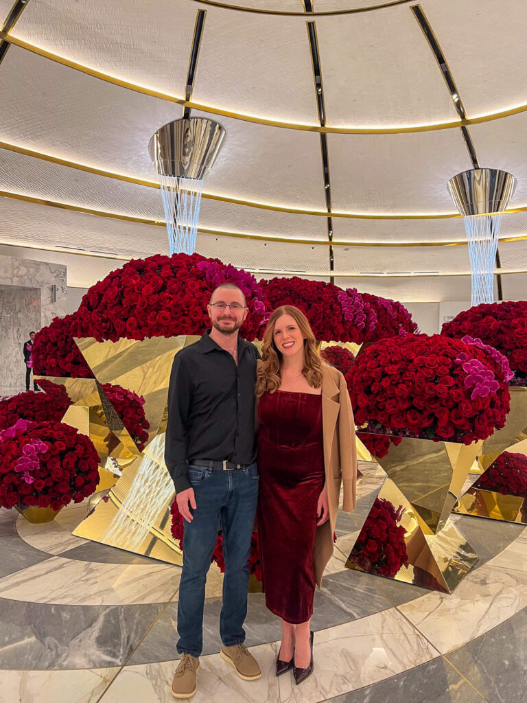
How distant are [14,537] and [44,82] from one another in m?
5.96

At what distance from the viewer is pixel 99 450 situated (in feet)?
14.0

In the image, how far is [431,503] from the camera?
2.69 m

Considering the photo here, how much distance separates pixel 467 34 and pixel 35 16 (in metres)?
5.11

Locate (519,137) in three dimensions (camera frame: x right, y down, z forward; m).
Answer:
(4.03, -3.37, 7.63)

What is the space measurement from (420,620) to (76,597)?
5.44 feet

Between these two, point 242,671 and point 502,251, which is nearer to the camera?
point 242,671

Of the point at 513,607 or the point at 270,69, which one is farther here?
the point at 270,69

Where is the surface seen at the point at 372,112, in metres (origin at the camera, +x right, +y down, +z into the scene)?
(1.68, -3.68, 7.47)

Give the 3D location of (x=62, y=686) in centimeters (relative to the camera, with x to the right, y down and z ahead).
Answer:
(-72, 120, 173)

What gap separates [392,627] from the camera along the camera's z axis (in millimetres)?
2166

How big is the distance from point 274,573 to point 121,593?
985 millimetres

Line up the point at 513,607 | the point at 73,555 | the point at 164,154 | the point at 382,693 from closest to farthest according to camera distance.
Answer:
the point at 382,693, the point at 513,607, the point at 73,555, the point at 164,154

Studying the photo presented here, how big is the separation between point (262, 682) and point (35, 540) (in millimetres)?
2034

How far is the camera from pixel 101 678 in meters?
1.78

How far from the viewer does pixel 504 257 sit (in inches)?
496

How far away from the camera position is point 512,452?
3947 millimetres

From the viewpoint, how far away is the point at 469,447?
2531mm

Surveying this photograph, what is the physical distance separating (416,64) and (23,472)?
22.1ft

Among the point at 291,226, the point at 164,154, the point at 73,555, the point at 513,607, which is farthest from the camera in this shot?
the point at 291,226

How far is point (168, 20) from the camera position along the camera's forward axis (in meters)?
5.65

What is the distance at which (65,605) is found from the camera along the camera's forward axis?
2.31 m
